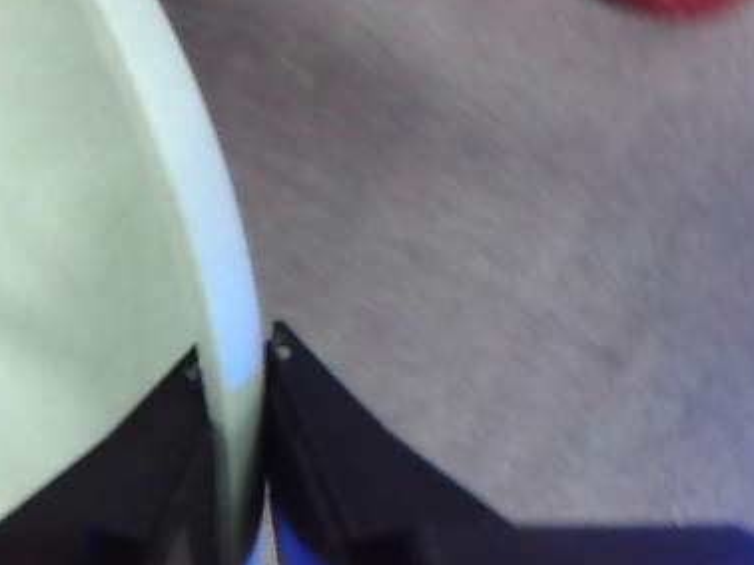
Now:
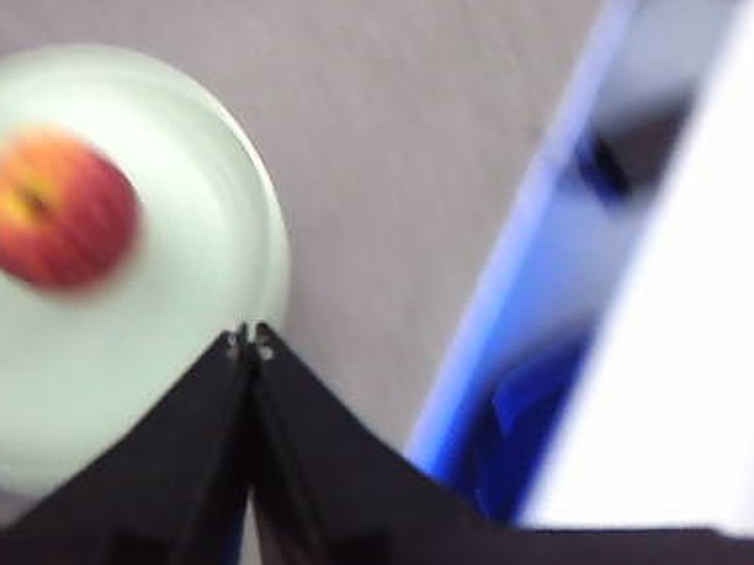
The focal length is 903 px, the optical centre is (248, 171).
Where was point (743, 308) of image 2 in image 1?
out of view
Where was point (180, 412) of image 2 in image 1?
on the gripper
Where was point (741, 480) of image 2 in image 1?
out of view
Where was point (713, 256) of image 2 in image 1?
out of view
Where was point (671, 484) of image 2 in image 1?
out of view
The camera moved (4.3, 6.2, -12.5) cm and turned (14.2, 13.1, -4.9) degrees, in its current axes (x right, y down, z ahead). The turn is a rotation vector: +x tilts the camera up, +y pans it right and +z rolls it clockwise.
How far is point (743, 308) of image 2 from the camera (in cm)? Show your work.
Same point in image 1: out of view, so can't triangulate
Depth ≈ 41.8 cm
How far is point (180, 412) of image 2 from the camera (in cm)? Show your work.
Same point in image 1: it moves with the camera, so can't triangulate
Depth ≈ 10.2 cm
